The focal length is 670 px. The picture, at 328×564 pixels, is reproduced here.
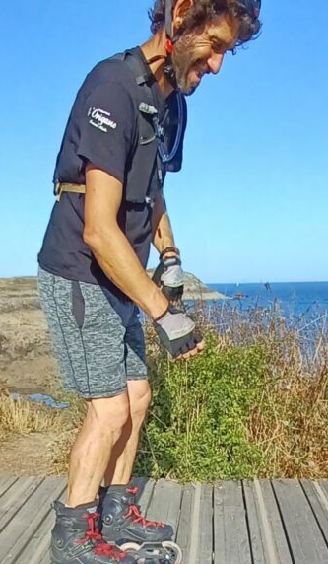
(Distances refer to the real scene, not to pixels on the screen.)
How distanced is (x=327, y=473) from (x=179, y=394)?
3.42 feet

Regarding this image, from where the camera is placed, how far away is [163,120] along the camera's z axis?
2.63 meters

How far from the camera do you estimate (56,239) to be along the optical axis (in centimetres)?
250

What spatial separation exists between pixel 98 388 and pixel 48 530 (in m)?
1.13

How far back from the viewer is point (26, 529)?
3200mm

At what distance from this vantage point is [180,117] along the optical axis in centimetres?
278

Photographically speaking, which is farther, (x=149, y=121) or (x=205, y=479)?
(x=205, y=479)

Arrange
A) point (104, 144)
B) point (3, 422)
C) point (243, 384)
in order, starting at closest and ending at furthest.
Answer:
point (104, 144), point (243, 384), point (3, 422)

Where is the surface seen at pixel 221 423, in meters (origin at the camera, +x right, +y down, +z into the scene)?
(0.37, 0.92, 4.35)

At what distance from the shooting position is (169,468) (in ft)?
13.6

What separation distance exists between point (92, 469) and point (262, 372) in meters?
2.47

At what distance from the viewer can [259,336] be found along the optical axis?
203 inches

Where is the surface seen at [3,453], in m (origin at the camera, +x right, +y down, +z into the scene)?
(-1.20, 1.28, 4.93)

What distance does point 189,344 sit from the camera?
7.84 feet

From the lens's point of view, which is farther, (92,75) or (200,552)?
(200,552)

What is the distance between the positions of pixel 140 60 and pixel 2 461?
325 centimetres

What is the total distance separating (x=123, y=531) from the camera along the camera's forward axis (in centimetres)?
276

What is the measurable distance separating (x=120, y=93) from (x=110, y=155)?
23 centimetres

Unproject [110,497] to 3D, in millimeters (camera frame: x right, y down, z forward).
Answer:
(-223, 901, 2781)

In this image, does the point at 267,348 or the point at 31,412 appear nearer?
the point at 267,348

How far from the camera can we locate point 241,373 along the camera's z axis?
466 cm

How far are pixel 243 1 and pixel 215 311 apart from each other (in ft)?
11.1

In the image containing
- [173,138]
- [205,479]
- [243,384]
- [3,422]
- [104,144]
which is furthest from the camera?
[3,422]
